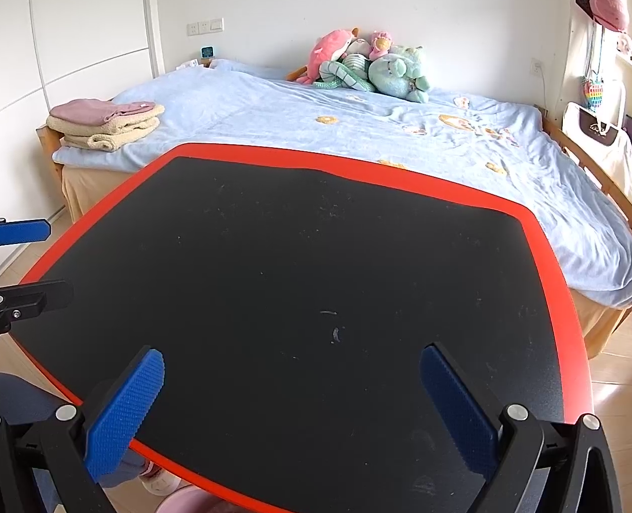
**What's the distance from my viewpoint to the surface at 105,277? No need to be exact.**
0.31 meters

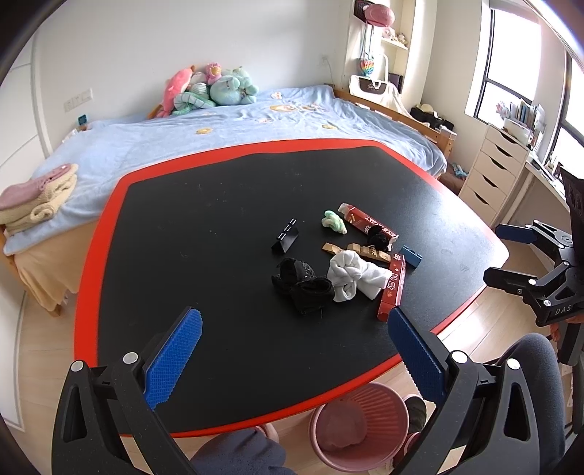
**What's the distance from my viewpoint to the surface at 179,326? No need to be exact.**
0.09 meters

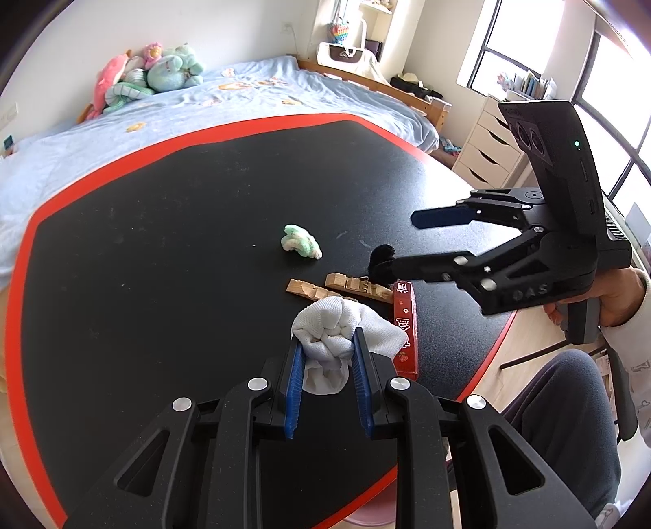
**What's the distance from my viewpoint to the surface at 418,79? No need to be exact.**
1.57 meters

